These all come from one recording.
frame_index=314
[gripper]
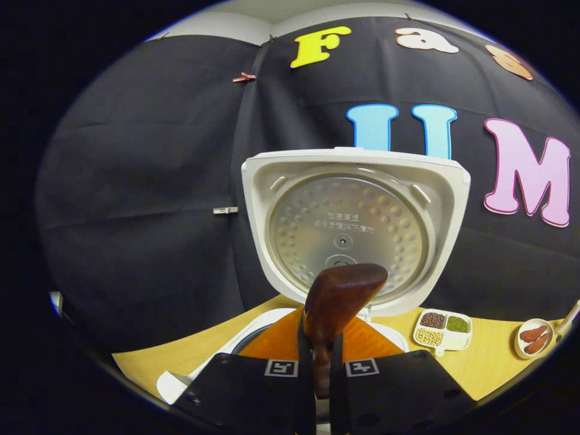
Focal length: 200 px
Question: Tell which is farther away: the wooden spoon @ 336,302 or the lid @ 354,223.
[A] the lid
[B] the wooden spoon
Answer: A

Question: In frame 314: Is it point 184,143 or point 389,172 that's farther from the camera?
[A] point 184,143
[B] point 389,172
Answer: A

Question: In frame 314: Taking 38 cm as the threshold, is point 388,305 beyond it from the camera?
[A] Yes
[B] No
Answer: B

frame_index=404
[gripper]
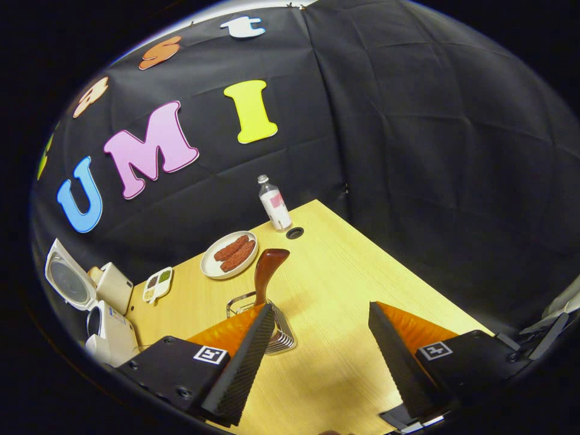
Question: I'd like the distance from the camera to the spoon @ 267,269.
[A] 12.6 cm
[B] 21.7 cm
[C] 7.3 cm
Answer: B

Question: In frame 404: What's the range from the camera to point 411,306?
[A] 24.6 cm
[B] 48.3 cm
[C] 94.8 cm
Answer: A

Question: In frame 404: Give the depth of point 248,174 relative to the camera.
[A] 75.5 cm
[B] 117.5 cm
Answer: A

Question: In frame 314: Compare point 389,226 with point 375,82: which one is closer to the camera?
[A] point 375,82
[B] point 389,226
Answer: B

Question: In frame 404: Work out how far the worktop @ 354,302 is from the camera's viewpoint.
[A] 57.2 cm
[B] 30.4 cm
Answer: B

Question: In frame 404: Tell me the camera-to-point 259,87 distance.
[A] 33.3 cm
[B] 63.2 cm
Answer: B

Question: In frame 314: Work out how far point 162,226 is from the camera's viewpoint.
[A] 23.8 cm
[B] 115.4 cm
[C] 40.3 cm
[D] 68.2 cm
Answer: D

